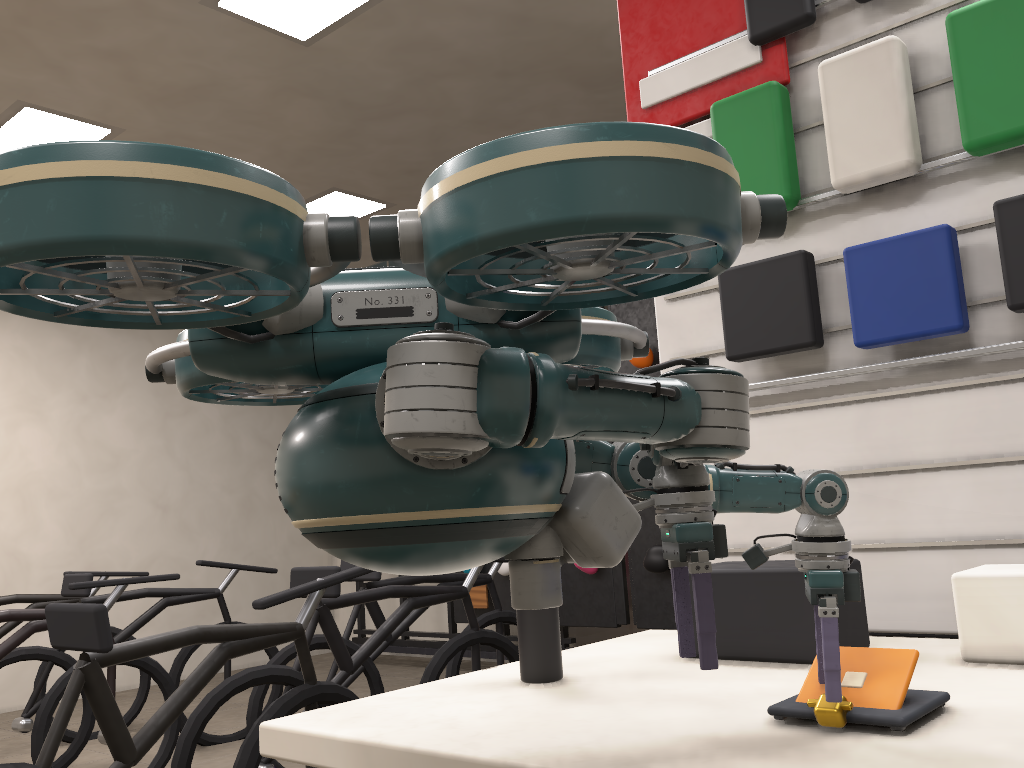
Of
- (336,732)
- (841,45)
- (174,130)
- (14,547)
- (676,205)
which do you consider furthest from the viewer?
(14,547)

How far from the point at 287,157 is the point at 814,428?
173.57 inches

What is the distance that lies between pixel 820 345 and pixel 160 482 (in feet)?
22.463

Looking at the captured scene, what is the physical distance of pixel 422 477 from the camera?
77.9cm

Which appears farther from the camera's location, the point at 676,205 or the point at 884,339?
the point at 884,339

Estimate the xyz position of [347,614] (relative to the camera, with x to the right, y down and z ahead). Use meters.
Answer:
(-1.546, 2.166, 8.795)

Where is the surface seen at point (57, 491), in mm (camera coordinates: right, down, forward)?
(-3482, 824, 7171)

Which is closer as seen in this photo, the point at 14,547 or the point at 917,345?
the point at 917,345

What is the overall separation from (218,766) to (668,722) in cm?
413.1

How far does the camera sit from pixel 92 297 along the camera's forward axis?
0.755 meters

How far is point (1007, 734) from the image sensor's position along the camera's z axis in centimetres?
103.2

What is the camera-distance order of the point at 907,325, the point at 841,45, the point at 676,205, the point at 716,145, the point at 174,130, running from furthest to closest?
the point at 174,130, the point at 841,45, the point at 907,325, the point at 716,145, the point at 676,205

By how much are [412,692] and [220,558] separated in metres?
7.060

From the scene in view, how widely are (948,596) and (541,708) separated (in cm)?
102.2

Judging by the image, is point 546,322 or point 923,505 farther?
point 923,505

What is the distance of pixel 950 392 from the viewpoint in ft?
6.342

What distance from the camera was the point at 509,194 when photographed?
1.965 feet

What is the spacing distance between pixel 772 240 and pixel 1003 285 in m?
0.521

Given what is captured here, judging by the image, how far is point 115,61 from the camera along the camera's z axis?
4457mm

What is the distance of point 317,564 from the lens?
8.863 metres

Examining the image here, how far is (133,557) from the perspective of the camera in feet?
24.741

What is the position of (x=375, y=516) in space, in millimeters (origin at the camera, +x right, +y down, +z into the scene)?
(-115, 112, 791)

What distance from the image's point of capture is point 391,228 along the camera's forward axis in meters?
0.680
